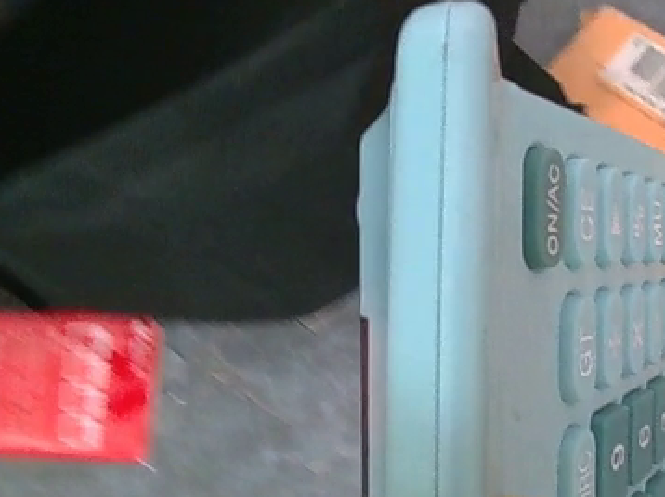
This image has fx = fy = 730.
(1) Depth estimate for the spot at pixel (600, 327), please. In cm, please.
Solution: 12.2 cm from the camera.
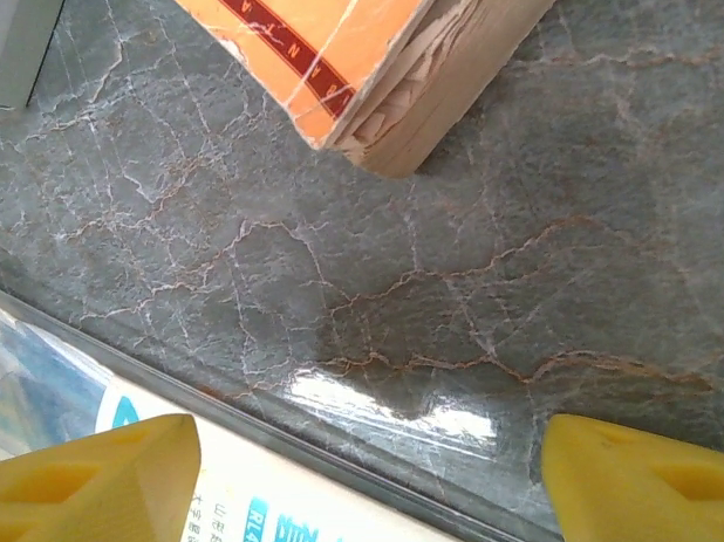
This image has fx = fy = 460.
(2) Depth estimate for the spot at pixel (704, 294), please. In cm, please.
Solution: 7.6 cm from the camera.
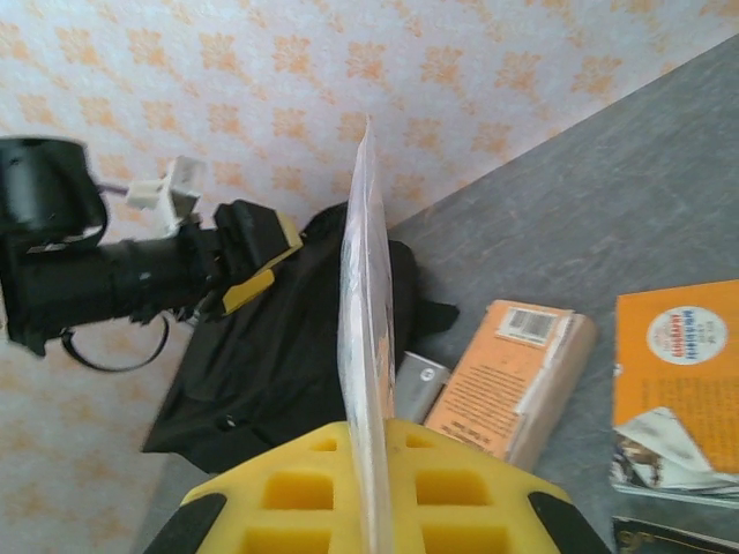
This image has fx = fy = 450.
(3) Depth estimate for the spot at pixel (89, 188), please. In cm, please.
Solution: 30.6 cm from the camera.
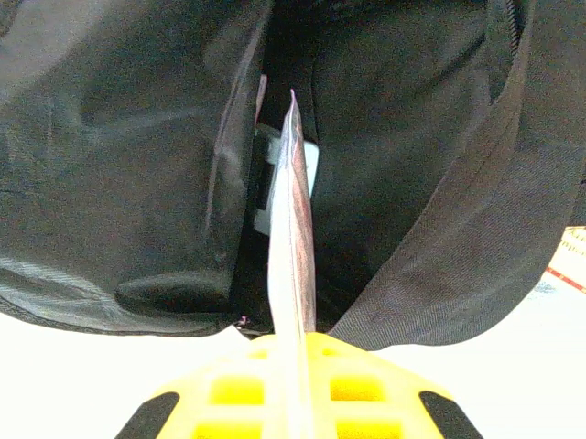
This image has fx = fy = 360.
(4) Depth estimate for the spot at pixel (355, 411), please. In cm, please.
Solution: 5.8 cm from the camera.
